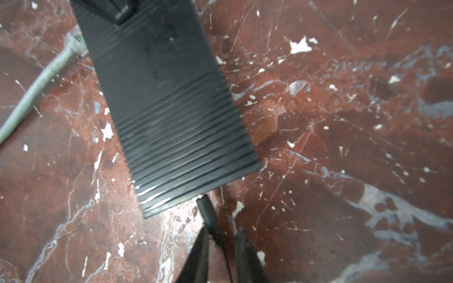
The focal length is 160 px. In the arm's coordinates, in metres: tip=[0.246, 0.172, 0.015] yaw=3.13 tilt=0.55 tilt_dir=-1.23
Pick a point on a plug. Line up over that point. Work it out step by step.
Plug: pixel (207, 210)
Where the gripper would land: (221, 228)
Error right in the image ≈ -0.007 m
Error up in the image ≈ 0.013 m
Image right, in the arm's axes = (cos(yaw), sin(yaw)) = (cos(3.13), sin(3.13)) = (-1.000, 0.012)
Image up, in the arm's axes = (-sin(yaw), cos(yaw)) = (-0.012, -1.000)
Move = error right × image right + error up × image up = -0.007 × (-1.000, 0.012) + 0.013 × (-0.012, -1.000) = (0.007, -0.013) m
Target = tip + move = (0.246, 0.172) + (0.007, -0.013) = (0.253, 0.159) m
Distance to move = √(0.007² + (-0.013)²) = 0.015 m
Lined up already (within 0.02 m)? 0.015 < 0.02, so yes
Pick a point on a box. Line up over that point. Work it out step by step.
Box: pixel (165, 104)
Where the gripper would land: (221, 228)
Error right in the image ≈ -0.024 m
Error up in the image ≈ 0.069 m
Image right, in the arm's axes = (cos(yaw), sin(yaw)) = (cos(3.13), sin(3.13)) = (-1.000, 0.012)
Image up, in the arm's axes = (-sin(yaw), cos(yaw)) = (-0.012, -1.000)
Move = error right × image right + error up × image up = -0.024 × (-1.000, 0.012) + 0.069 × (-0.012, -1.000) = (0.023, -0.069) m
Target = tip + move = (0.246, 0.172) + (0.023, -0.069) = (0.269, 0.103) m
Distance to move = √(0.023² + (-0.069)²) = 0.073 m
Lined up already (within 0.02 m)? 0.073 ≥ 0.02, so no
